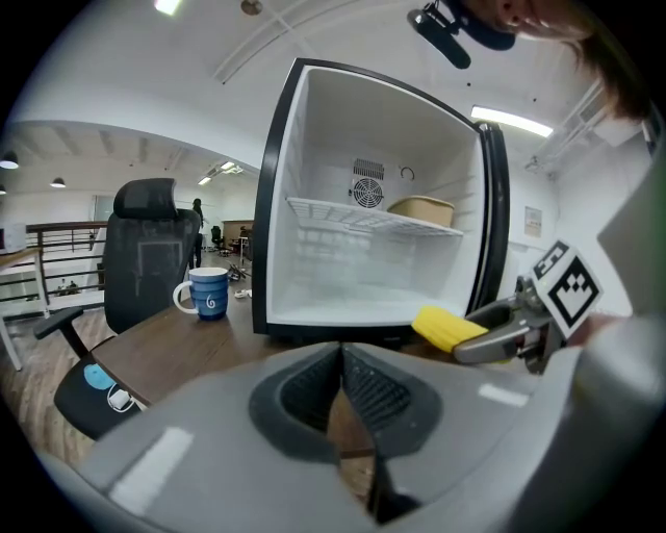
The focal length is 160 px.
Query: Say whether pixel 401,194 is located less than 17 centimetres from the camera that shot this.
Result: No.
Query: Given 50 centimetres, is pixel 433,290 nearer the camera than that?
Result: Yes.
Query: From the camera, how far is pixel 378,298? Answer in a sentence.
Result: Pixel 378,298 has a depth from the camera of 34.0 centimetres.
